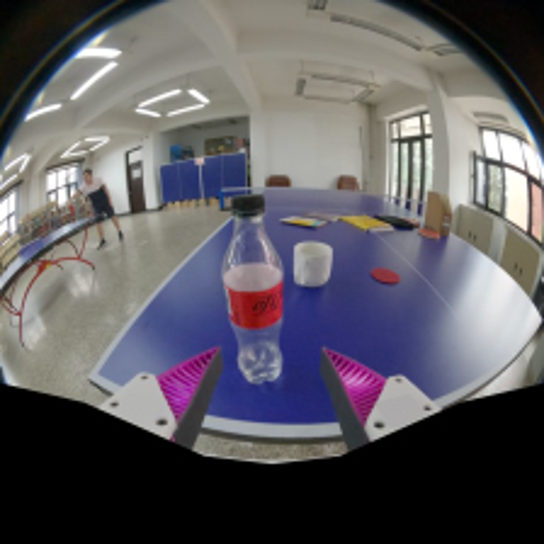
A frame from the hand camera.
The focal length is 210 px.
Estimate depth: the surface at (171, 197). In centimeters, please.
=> 642.5 cm
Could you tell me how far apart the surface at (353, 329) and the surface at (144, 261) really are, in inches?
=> 128.2 in
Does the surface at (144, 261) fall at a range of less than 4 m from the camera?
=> yes
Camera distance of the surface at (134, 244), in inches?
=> 141.0 in
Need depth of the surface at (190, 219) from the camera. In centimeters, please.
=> 502.2 cm
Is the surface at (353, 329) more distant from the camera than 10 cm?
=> yes
